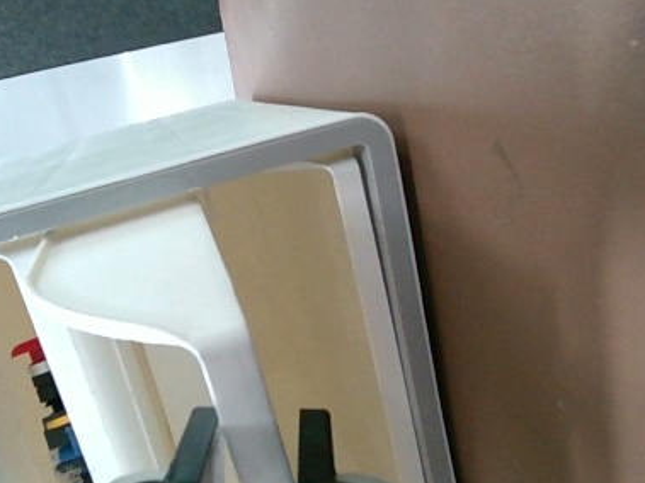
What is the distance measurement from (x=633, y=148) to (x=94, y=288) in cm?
15.2

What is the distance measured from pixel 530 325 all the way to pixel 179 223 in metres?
0.127

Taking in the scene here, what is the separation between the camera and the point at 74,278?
21.0 cm

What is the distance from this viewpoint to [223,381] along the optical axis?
0.524 feet

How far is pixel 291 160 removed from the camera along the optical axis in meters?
0.264

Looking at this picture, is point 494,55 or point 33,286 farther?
point 33,286

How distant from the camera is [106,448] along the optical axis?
0.276 m

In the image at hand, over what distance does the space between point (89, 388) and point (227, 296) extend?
0.395 feet

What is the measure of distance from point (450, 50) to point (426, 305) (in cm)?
12.9

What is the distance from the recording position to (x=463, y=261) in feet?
0.828

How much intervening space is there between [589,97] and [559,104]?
1.3 cm

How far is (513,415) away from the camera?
246 mm

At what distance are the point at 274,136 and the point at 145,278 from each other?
0.284 feet

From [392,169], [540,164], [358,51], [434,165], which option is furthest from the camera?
[358,51]

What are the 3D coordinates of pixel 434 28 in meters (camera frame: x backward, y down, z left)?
(-0.222, -0.072, -0.038)

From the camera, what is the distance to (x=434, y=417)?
12.31 inches

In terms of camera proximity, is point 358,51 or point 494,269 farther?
point 358,51

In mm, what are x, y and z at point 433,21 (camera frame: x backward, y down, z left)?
(-222, -75, -37)

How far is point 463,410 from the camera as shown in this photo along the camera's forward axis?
0.296m

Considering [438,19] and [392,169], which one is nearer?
[438,19]

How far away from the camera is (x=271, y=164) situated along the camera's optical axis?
0.260 m

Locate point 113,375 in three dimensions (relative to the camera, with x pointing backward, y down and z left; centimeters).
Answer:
(-27.9, 5.7, 8.9)

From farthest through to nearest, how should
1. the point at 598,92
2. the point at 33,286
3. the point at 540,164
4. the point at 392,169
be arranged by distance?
the point at 392,169 → the point at 33,286 → the point at 540,164 → the point at 598,92
